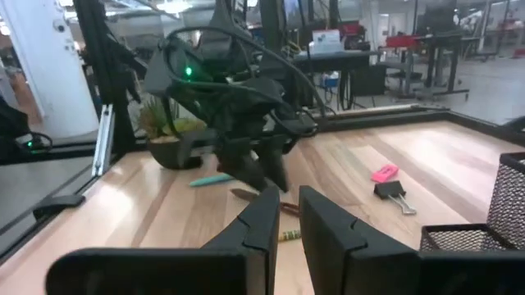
If this photo were mirrored left to right, would the black binder clip end up on the right half?
(A) yes (B) no
(B)
Should a person facing the camera turn left to look at the pink eraser?
(A) no (B) yes
(B)
